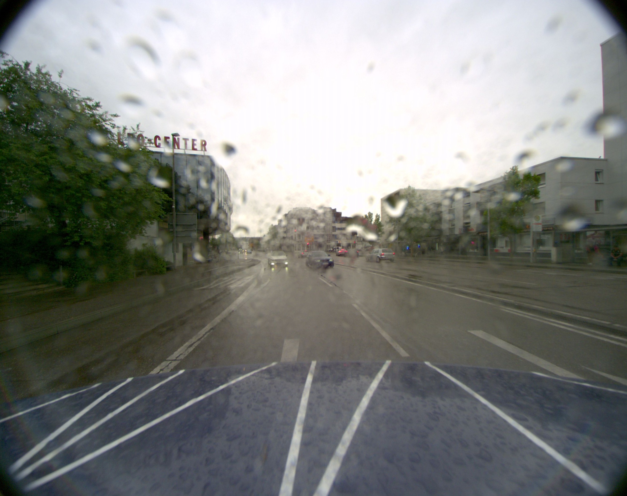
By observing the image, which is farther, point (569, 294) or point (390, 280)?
point (390, 280)

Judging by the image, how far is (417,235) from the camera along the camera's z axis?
32098 millimetres

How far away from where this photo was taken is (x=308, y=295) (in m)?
8.07

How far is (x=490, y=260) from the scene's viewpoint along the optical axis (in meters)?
18.9

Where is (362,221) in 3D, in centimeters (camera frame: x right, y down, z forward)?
(1104, -668, 5073)

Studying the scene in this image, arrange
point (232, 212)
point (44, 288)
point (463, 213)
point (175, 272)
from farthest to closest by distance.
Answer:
1. point (232, 212)
2. point (463, 213)
3. point (175, 272)
4. point (44, 288)

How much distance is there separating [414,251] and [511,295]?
35.7 m

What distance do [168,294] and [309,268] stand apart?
11.8 metres

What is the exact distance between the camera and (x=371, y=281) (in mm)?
10842

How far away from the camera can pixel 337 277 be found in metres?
12.3

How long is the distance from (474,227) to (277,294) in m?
30.4

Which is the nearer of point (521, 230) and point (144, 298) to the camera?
point (144, 298)

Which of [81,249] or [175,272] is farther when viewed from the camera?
[175,272]

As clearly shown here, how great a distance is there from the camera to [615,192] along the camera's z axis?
19.8 metres

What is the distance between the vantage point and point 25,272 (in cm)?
936

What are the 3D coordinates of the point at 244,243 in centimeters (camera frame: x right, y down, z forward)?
(-1437, -141, 4478)

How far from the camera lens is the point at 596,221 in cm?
2024

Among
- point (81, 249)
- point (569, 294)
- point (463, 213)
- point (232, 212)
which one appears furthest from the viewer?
point (232, 212)

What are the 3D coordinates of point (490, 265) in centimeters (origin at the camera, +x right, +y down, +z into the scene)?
(1312, 111, 1643)

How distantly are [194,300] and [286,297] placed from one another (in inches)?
128

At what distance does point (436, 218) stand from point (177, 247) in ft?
111

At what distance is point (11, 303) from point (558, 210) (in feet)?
115

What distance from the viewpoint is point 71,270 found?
986 centimetres
